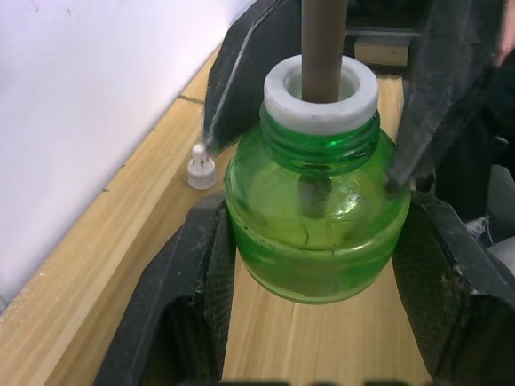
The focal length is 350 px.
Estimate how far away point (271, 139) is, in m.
0.068
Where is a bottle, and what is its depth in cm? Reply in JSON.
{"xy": [317, 226], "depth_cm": 6.8}
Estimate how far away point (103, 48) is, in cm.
29.7
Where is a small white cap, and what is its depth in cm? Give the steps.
Position in the image: (202, 169)
Opposite edges: (187, 166), (215, 166)
Apparent span = 215 - 187 = 28 px
True span ≈ 2.5 cm
Distance = focal length * true span / apparent span = 350 * 2.5 / 28 = 31.2 cm
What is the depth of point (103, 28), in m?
0.292
